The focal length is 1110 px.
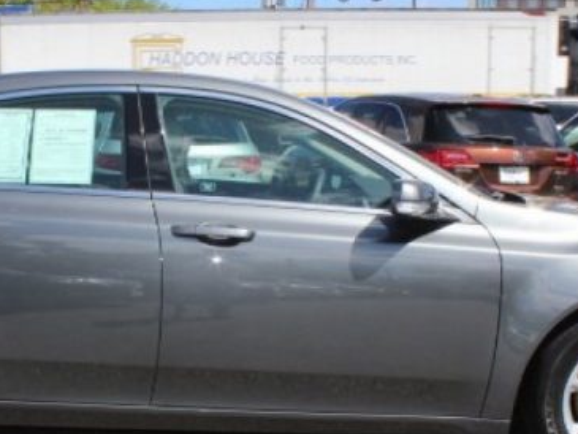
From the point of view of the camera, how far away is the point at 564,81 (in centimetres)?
2622

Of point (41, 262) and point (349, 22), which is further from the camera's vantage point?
point (349, 22)

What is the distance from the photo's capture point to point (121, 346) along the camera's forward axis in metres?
4.23

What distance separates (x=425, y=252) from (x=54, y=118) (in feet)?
5.12

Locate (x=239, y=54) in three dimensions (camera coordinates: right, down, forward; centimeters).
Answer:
(-109, -356, 2461)

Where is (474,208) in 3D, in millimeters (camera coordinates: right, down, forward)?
(717, -32, 4408)

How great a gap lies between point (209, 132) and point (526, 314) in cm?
142

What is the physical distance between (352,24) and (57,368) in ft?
69.1

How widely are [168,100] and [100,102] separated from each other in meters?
0.27

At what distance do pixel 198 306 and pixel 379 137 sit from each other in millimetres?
1007

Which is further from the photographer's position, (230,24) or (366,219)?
(230,24)

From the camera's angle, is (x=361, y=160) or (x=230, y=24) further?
(x=230, y=24)

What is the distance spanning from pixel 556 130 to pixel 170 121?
6.63 meters

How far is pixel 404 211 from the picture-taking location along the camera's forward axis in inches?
165

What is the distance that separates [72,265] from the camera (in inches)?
165

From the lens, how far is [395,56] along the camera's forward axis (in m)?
24.8

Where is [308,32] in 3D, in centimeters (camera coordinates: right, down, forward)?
(40, -403, 2464)

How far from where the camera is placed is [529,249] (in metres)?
4.36

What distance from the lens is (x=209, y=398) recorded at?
14.1ft

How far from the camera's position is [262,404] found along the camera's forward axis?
4.29 m

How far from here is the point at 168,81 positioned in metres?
4.50
